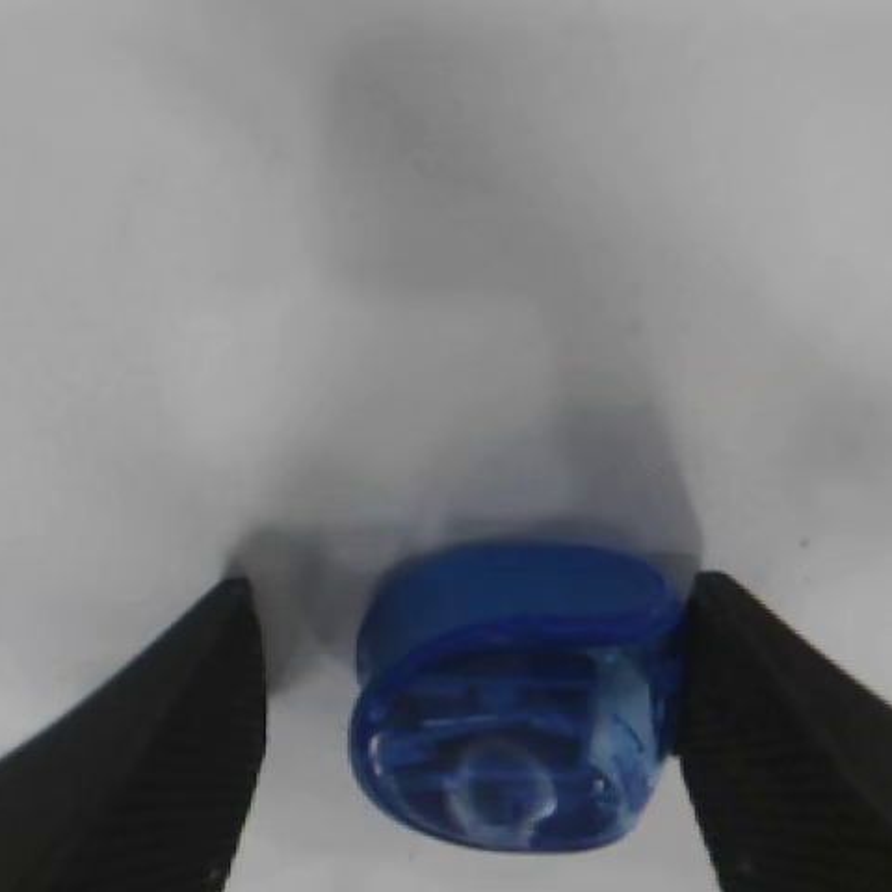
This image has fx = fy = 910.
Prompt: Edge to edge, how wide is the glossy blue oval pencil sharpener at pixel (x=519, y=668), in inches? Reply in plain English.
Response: The width of the glossy blue oval pencil sharpener at pixel (x=519, y=668) is 1.5in.

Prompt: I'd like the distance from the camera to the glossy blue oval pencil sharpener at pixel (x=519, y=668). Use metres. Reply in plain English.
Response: From the lens, the glossy blue oval pencil sharpener at pixel (x=519, y=668) is about 0.103m away.

